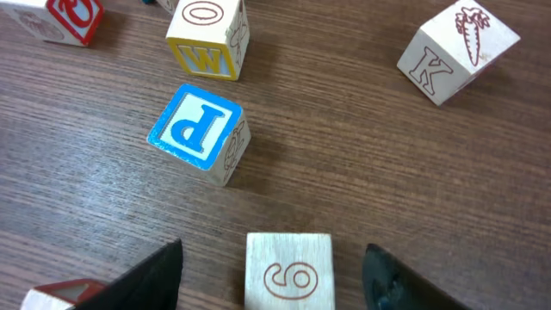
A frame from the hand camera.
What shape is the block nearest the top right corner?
A cube
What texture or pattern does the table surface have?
Brown wood grain
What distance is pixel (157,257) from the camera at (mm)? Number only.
78
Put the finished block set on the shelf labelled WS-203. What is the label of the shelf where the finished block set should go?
The shelf is labelled WS-203.
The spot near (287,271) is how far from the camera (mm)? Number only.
96
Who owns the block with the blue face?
I can't tell from the photo who owns it.
